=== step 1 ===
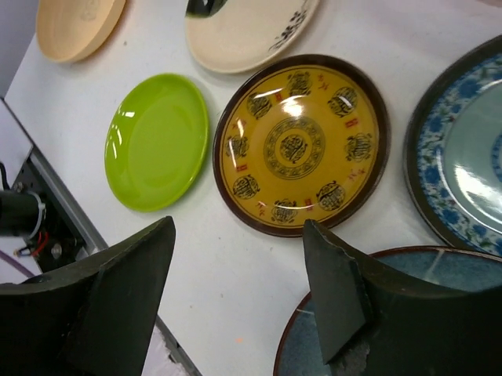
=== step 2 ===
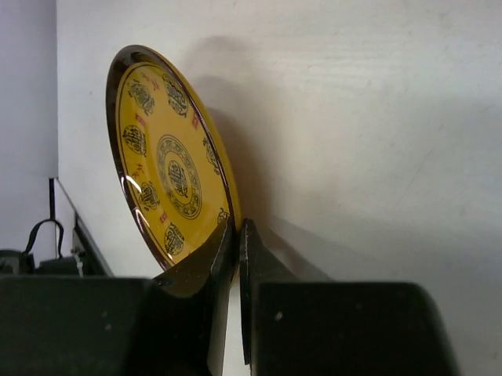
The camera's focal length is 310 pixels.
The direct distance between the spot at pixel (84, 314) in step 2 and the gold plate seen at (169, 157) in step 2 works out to 175 mm.
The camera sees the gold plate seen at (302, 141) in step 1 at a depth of 258 mm.
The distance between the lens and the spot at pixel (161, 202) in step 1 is 317 mm.
